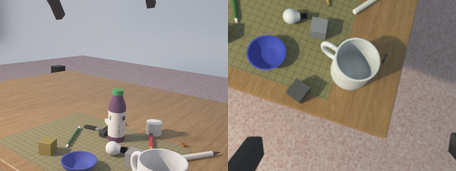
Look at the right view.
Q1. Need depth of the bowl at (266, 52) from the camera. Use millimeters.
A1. 452 mm

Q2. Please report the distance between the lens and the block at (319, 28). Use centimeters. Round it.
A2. 45 cm

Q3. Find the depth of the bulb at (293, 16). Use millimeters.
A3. 454 mm

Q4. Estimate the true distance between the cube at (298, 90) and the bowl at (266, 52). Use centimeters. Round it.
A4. 12 cm

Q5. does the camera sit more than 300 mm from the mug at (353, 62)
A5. Yes

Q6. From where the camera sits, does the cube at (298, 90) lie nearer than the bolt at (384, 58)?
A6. Yes

